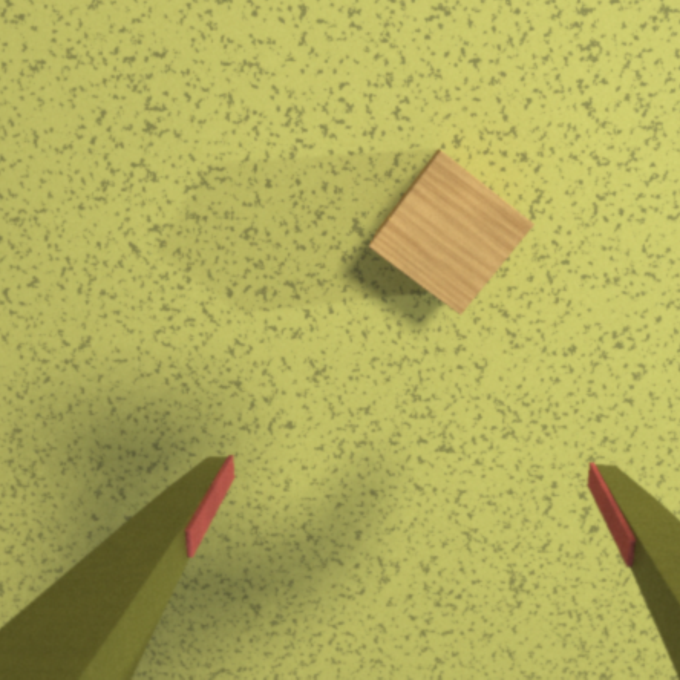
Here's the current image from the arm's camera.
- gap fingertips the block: 0.113 metres
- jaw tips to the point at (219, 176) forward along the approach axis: 0.151 metres
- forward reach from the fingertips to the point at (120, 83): 0.151 metres
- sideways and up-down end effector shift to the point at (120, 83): 0.121 metres left, 0.090 metres up
